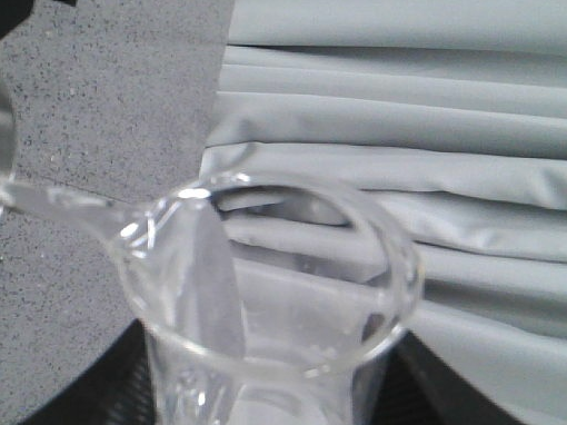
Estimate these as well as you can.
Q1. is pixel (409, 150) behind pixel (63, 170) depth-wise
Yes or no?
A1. yes

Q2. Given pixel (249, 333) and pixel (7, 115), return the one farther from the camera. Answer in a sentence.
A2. It would be pixel (249, 333).

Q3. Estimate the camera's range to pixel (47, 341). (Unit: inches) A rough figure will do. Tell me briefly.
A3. Maybe 15 inches.

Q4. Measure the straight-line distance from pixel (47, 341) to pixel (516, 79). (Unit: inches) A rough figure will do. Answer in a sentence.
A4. The distance is about 19 inches.

